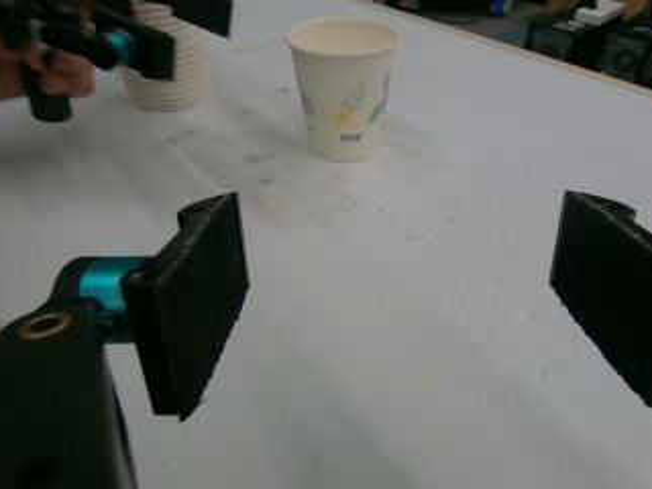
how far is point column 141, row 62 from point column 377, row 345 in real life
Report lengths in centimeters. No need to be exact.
18 cm
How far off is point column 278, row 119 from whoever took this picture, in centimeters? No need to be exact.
37 cm
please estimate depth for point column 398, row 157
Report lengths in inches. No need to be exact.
13 in
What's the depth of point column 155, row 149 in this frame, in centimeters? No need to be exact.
34 cm
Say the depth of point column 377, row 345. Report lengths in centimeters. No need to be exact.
21 cm
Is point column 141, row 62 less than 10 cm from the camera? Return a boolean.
False
